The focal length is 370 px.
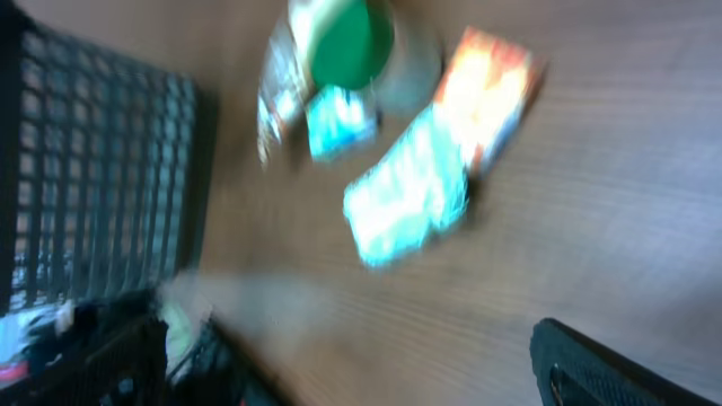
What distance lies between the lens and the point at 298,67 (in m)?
0.329

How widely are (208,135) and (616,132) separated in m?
0.564

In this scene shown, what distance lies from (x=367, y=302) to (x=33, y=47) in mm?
479

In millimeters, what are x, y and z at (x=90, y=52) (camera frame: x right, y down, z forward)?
(-343, -192, 465)

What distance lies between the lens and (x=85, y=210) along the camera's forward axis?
495 millimetres

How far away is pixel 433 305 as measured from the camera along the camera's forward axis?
0.918 ft

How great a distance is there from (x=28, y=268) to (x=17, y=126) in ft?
0.587

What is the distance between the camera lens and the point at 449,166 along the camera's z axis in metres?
0.242

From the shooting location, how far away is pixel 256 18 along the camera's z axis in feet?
1.728

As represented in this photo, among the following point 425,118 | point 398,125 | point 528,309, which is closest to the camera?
point 528,309

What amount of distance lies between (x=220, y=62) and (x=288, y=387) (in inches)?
20.21

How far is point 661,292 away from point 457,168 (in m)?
0.125

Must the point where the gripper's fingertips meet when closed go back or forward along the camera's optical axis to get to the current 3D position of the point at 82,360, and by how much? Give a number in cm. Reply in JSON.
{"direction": "back", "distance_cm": 2.6}

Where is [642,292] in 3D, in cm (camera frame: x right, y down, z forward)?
(14.8, 4.7, 18.8)

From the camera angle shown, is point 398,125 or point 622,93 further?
point 398,125

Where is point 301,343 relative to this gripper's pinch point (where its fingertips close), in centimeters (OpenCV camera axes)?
(-6.1, 12.1, 30.6)

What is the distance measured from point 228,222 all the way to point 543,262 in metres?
0.452

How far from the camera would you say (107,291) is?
0.543 m

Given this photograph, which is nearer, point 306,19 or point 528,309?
point 528,309

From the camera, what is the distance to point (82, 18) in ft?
2.749

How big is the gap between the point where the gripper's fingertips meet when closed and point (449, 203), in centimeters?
16.3

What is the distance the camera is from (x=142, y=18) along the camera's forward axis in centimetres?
91.3

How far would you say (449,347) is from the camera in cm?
26.8

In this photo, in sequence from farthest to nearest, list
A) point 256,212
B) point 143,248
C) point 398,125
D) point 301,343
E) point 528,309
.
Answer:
point 143,248 → point 256,212 → point 301,343 → point 398,125 → point 528,309

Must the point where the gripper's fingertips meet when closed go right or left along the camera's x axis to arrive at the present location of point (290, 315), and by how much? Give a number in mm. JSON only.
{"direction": "left", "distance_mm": 77}

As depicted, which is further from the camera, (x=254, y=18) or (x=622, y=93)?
(x=254, y=18)

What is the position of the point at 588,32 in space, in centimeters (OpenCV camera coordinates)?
(13.6, -10.0, 21.4)
